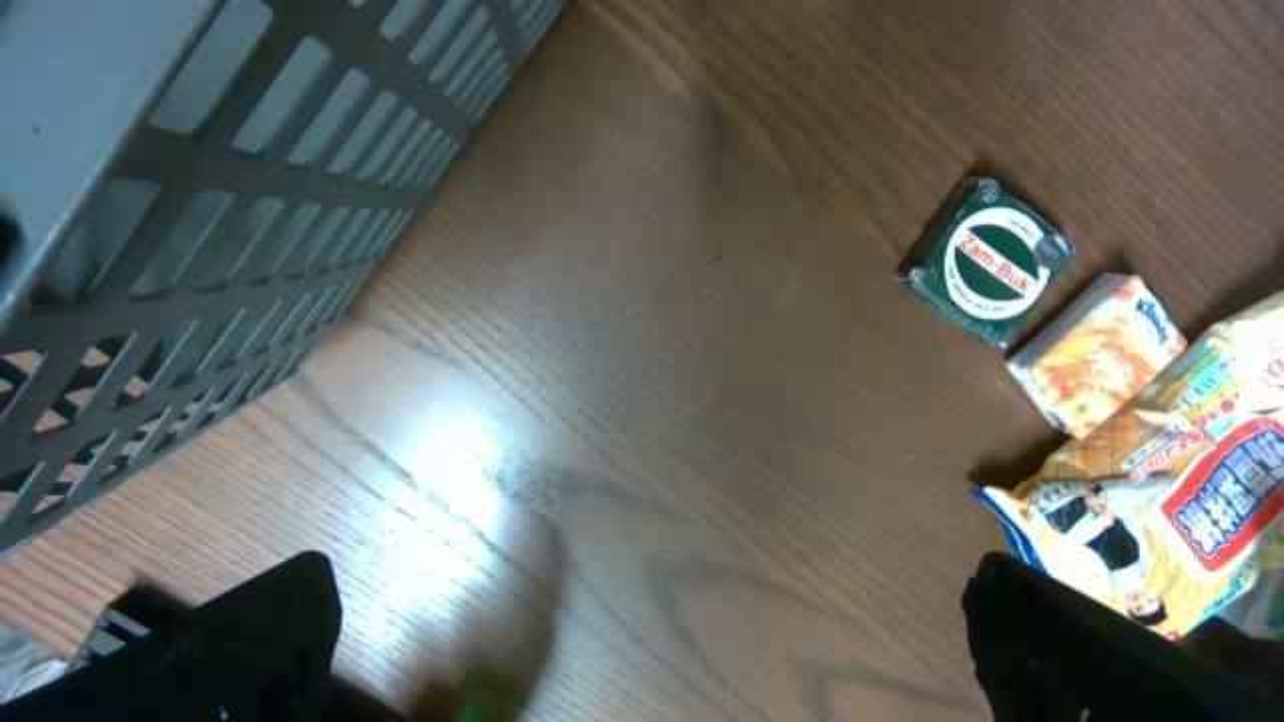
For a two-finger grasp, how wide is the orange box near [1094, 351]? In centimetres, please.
7.8 cm.

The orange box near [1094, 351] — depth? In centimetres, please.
33.0 cm.

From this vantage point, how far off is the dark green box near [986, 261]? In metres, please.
0.327 m.

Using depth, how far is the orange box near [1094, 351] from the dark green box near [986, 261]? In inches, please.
2.9 in.

